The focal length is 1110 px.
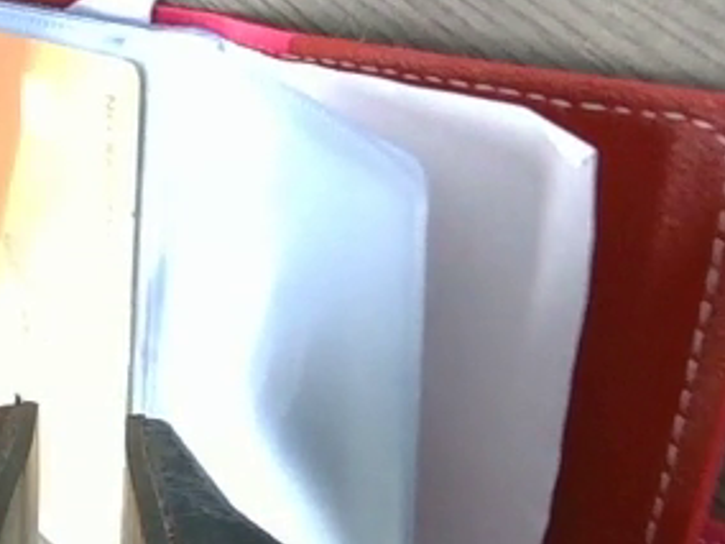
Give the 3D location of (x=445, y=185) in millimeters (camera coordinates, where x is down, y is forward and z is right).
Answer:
(-10, 129, 8)

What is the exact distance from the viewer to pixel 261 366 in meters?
0.150

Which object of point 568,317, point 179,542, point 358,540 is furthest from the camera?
point 358,540

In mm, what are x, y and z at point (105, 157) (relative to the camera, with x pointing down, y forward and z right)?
(-18, 166, -39)

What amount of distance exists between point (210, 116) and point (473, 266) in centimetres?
4.6

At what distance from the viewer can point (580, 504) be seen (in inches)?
4.95

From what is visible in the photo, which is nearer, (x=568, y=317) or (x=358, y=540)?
(x=568, y=317)

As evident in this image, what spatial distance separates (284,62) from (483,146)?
0.111 ft

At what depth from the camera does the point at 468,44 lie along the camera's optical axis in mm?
132

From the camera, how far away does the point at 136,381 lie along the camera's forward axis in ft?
0.557

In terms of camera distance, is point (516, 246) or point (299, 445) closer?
point (516, 246)

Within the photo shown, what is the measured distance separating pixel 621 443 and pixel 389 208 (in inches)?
1.39

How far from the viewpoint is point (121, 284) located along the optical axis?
0.169 meters

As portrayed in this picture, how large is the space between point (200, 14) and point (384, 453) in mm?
68

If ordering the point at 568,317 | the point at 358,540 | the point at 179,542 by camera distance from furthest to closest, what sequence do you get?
the point at 358,540 > the point at 568,317 > the point at 179,542

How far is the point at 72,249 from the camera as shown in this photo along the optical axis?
0.176 meters

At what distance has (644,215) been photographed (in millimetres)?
117

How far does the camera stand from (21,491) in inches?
4.59

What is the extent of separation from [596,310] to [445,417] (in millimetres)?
21

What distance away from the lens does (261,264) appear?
147mm

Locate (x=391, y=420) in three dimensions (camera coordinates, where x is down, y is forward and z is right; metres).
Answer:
(0.017, 0.133, 0.003)

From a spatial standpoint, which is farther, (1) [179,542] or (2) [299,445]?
(2) [299,445]
